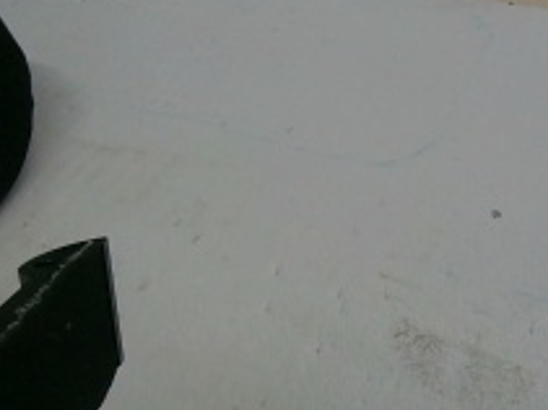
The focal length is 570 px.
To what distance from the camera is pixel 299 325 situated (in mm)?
207

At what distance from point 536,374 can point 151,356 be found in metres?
0.134

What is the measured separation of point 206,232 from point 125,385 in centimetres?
7.7

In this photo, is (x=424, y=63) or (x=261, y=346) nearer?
(x=261, y=346)

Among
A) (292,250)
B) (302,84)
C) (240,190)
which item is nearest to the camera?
(292,250)

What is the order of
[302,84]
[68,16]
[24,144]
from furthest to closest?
1. [68,16]
2. [302,84]
3. [24,144]

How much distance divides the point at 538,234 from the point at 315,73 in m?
0.168

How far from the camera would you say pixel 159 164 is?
290mm

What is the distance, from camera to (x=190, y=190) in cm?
27.2

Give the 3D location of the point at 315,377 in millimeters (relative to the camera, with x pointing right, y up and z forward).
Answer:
(14, -59, 190)

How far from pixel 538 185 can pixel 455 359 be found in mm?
103

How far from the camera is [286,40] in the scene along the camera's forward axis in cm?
37.7

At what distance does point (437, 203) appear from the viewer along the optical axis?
0.807ft

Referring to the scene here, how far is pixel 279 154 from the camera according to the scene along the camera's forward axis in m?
0.285

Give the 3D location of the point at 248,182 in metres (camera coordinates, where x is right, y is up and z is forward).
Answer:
(-0.012, 0.010, 0.272)

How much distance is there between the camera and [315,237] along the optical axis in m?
0.239

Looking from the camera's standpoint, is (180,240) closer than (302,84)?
Yes

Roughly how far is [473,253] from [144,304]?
13.3 cm

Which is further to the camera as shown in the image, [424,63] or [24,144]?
[424,63]

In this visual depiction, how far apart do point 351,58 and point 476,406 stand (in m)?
0.235

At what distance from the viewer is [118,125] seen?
0.322m

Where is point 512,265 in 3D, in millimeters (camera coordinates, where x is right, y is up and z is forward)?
(94, -24, 216)

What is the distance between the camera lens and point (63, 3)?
1.527 ft
